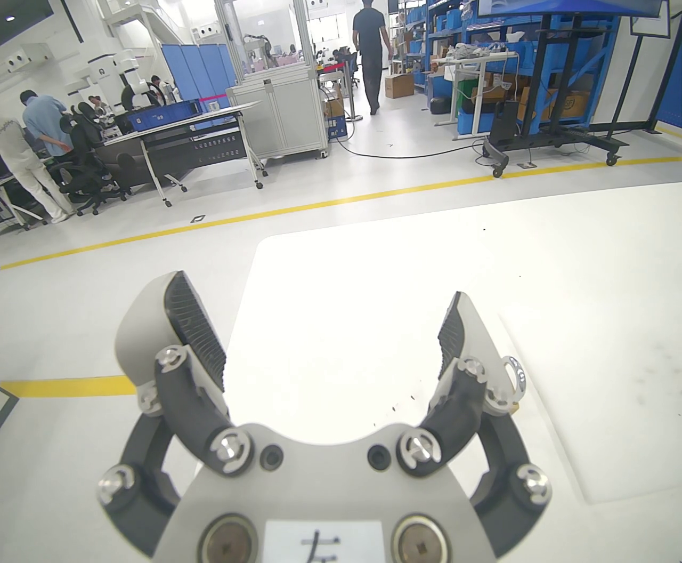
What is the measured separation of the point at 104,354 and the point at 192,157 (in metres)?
2.185

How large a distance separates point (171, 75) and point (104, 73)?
9.659ft

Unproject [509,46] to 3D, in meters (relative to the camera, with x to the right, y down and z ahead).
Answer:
(1.692, -2.239, 2.205)

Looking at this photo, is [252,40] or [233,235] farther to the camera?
[252,40]

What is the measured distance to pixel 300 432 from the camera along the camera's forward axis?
26.2cm

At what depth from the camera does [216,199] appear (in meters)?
2.647

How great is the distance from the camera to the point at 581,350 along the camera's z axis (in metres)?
0.266

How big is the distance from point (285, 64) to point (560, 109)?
2657 millimetres

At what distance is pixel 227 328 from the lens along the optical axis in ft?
4.448

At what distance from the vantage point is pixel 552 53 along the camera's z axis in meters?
1.872

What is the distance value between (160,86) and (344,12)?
4822 millimetres

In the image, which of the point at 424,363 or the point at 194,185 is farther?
the point at 194,185

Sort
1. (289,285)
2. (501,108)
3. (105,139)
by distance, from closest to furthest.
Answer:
1. (289,285)
2. (501,108)
3. (105,139)

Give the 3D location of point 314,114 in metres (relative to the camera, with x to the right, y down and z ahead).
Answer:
(-0.194, -1.847, 2.782)

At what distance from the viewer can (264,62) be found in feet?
8.456

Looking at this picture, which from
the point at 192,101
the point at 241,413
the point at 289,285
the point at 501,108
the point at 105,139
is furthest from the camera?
the point at 105,139

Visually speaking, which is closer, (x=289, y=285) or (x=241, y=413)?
(x=241, y=413)

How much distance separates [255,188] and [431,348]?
276.9 centimetres

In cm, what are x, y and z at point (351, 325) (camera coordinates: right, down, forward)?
(2.7, 5.9, 34.3)

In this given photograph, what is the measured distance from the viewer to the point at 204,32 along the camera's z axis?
5191 millimetres

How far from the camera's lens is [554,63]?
1.939 meters

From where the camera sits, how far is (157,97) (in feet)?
9.848

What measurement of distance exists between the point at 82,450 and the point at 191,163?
2.679 m
